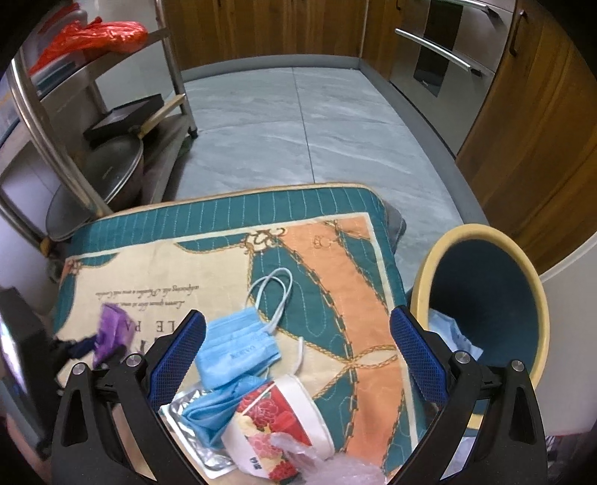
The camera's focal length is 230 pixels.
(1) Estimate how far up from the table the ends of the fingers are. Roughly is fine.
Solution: I'd estimate 9 cm.
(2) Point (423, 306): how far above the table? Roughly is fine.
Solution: Its height is 3 cm.
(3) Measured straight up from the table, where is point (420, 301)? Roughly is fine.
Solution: Its height is 3 cm.
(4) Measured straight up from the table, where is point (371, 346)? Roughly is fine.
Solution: It's 0 cm up.
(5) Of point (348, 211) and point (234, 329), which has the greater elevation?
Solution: Point (234, 329) is higher.
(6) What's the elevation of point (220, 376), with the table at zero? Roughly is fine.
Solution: Its height is 3 cm.
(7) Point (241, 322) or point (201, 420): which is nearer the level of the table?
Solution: It's point (241, 322).
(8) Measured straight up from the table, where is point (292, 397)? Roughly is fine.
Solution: Its height is 4 cm.
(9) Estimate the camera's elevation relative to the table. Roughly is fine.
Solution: The camera is at 22 cm.
